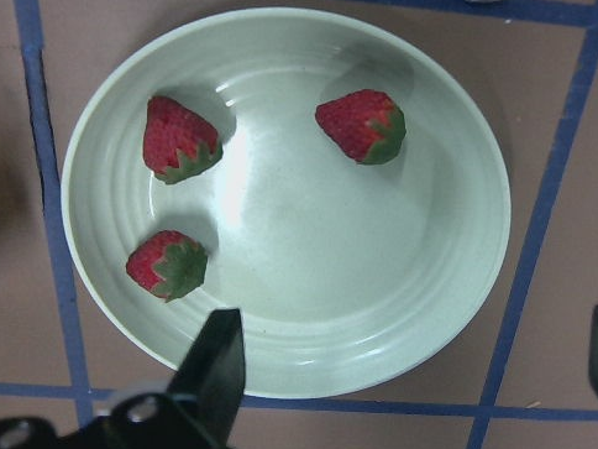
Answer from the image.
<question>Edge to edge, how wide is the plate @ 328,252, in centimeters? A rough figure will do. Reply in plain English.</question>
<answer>Measured across, the plate @ 328,252 comes to 19 centimeters.</answer>
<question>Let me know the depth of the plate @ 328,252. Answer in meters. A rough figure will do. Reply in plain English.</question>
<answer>Along the camera's viewing axis, the plate @ 328,252 is 0.29 meters out.</answer>
